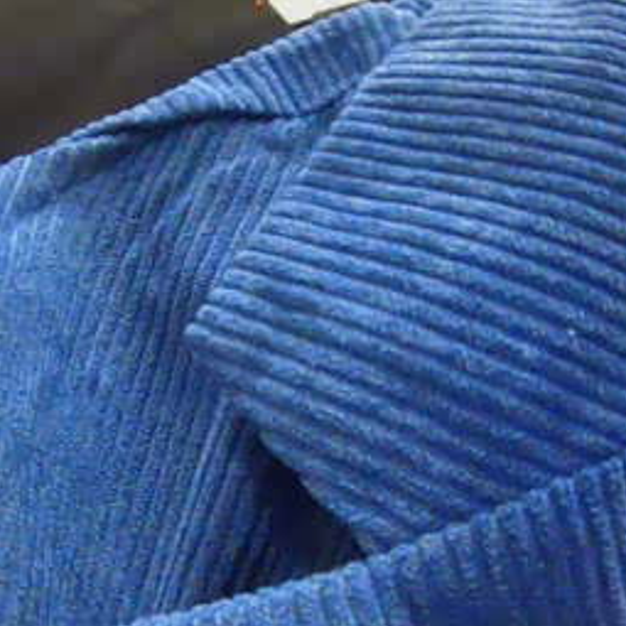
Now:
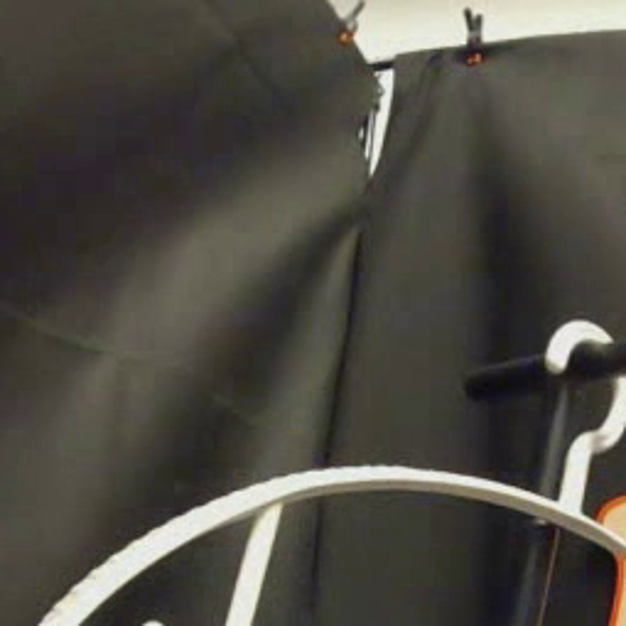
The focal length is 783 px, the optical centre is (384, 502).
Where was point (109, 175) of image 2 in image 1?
[27, 122]
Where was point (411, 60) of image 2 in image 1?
[333, 13]
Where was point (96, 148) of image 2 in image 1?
[15, 103]
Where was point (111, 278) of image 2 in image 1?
hidden
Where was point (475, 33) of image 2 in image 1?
out of view
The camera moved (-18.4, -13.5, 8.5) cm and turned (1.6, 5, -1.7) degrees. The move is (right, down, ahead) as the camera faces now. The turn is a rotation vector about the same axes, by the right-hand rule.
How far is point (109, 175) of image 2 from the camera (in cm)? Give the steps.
In image 1: (27, 122)
Lens distortion: too large to triangulate
Depth by eye ≈ 52.7 cm
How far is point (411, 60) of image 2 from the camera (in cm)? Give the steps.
In image 1: (333, 13)
Lens distortion: too large to triangulate
Depth by eye ≈ 94.6 cm
